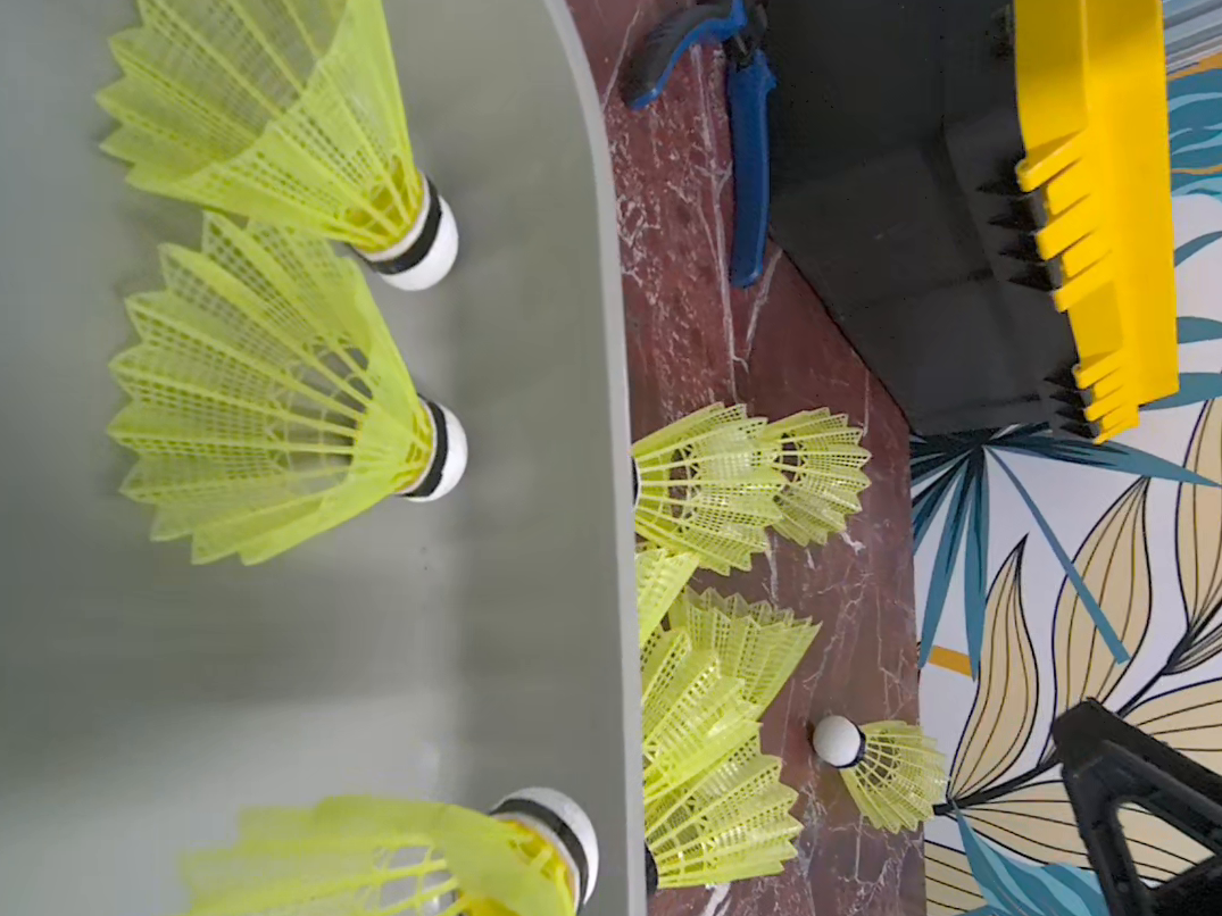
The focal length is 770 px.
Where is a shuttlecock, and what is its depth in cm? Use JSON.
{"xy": [290, 114], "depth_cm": 13.9}
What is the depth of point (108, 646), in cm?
15.4
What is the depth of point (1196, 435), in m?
0.576
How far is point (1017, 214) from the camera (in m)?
0.361
